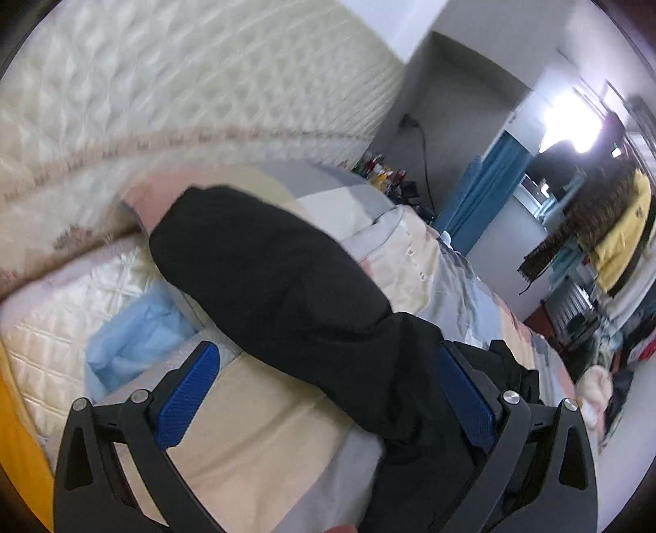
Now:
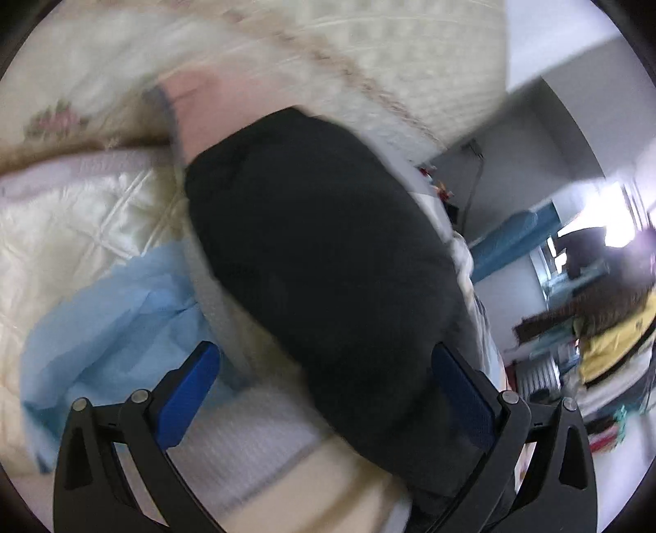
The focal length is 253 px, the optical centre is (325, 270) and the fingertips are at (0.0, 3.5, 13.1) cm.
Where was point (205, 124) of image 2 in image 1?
[151, 213]
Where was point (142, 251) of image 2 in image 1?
[144, 290]
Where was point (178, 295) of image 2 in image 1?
[166, 306]
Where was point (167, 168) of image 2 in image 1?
[145, 243]
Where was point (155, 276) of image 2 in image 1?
[152, 299]
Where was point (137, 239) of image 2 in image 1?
[140, 285]
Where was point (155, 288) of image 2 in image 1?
[152, 304]
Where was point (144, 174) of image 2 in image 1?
[134, 250]
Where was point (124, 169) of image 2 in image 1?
[122, 251]
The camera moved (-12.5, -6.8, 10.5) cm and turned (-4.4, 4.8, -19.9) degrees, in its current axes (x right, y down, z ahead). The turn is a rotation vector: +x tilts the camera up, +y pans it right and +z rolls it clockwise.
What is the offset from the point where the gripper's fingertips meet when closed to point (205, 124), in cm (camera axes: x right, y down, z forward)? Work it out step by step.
Same point in image 1: (151, 213)
Lens distortion: too large to triangulate
Depth ≈ 14.6 cm
Right of the camera ≈ -8.7 cm
Down from the camera ≈ -10.6 cm
Offset = (right, down, depth) - fingertips = (-8.7, -10.6, 14.6) - (0.0, 3.5, 13.1) = (-8.7, -14.1, 1.5) cm
Is that point where the fingertips would close? no
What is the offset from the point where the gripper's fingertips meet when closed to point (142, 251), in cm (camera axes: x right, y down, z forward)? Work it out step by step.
Same point in image 1: (144, 290)
Lens distortion: too large to triangulate
Depth ≈ 14.8 cm
Right of the camera ≈ -13.2 cm
Down from the camera ≈ -1.4 cm
Offset = (right, down, depth) - fingertips = (-13.2, -1.4, 14.8) - (0.0, 3.5, 13.1) = (-13.2, -4.9, 1.7) cm
Is that point where the fingertips would close? no
